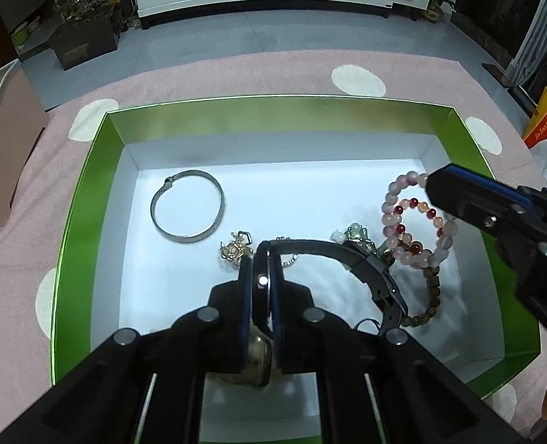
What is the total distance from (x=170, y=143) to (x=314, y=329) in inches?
6.61

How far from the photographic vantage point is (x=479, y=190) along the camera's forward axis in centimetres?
8.9

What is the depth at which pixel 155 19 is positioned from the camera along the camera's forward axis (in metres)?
1.119

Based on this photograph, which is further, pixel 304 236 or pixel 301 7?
pixel 301 7

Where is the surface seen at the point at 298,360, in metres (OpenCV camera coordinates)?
(0.008, 0.040, 0.070)

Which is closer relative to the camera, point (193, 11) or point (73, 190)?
point (73, 190)

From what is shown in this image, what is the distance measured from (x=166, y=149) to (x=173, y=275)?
0.096 meters

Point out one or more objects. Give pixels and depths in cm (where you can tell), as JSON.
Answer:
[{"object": "silver bangle", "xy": [187, 206]}, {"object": "pink dotted cloth", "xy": [19, 223]}, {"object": "black watch", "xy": [259, 293], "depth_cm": 10.3}, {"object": "red-and-peach bracelet", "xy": [425, 210]}, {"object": "green-walled box", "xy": [84, 197], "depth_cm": 12.9}, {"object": "pale pink bead bracelet", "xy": [399, 197]}]

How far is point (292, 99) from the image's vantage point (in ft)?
0.533

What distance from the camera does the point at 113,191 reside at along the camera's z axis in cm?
16.5

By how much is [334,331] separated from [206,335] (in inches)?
1.51

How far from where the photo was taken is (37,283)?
6.36 inches

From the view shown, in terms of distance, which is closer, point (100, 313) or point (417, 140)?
point (100, 313)

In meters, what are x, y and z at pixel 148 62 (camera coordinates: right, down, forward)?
(-0.582, -0.733, 0.992)

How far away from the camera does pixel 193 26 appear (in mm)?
1148

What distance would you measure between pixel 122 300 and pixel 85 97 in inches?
10.53

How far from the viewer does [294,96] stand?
161 mm

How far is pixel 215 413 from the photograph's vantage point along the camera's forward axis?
0.460 ft
